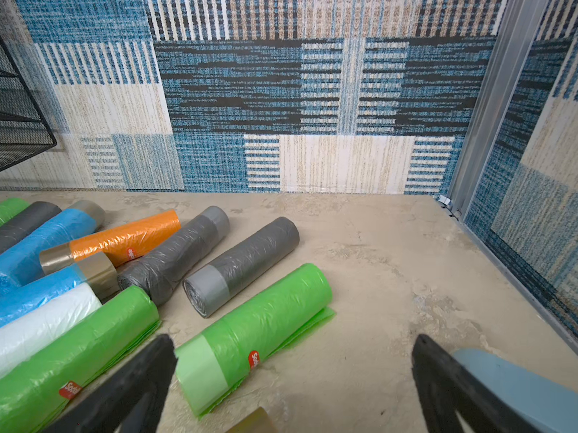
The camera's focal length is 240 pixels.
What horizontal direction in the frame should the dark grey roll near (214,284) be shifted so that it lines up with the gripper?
right

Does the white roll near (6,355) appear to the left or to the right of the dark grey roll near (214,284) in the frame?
left

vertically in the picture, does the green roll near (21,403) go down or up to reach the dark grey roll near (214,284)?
up

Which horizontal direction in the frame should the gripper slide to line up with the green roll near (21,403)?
left

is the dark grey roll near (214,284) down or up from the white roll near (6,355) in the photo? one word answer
up

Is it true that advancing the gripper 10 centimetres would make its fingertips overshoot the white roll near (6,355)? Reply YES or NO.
YES

